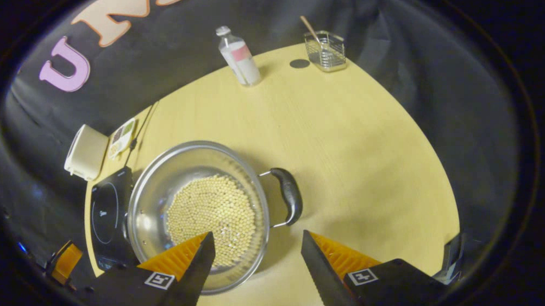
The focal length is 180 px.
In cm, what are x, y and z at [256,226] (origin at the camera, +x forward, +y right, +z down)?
(24.3, -2.3, 12.7)

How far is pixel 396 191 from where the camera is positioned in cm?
21.6

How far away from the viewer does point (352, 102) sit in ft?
1.031

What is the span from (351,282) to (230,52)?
42.3 cm

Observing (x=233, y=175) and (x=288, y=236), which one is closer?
(x=288, y=236)

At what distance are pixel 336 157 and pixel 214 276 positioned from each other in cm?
29.2

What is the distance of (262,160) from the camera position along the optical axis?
0.298 meters

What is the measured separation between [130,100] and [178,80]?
0.217 meters

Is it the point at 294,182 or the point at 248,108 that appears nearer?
the point at 294,182

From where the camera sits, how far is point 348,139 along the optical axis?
0.916ft

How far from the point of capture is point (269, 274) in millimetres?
201

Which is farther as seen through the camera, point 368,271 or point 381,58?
point 381,58

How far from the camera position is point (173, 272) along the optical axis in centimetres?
6.4

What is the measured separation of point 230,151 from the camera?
0.231 metres

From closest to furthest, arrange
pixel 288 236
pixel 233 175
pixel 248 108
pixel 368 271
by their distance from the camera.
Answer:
1. pixel 368 271
2. pixel 288 236
3. pixel 233 175
4. pixel 248 108

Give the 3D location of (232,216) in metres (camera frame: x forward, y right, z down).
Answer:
(0.259, -0.064, 0.116)

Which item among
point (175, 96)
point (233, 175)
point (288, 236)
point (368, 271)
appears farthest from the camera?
point (175, 96)

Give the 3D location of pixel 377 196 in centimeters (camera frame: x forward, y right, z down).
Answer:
(22.3, 16.1, 7.1)

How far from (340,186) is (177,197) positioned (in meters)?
0.304

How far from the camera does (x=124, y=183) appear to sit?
0.997 feet

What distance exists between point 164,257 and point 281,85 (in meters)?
0.412

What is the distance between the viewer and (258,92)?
39.1cm

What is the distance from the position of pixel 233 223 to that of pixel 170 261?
0.185 m
